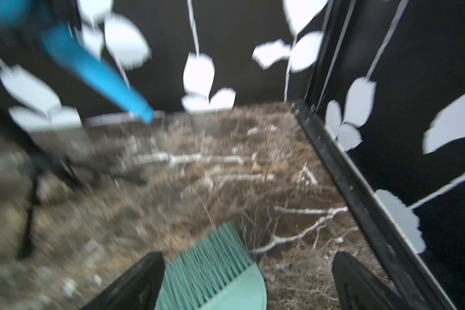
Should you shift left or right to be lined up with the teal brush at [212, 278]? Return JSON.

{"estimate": "left"}

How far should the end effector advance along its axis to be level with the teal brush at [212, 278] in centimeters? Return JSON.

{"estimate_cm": 6.9}

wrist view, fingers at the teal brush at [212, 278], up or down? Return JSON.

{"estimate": "down"}

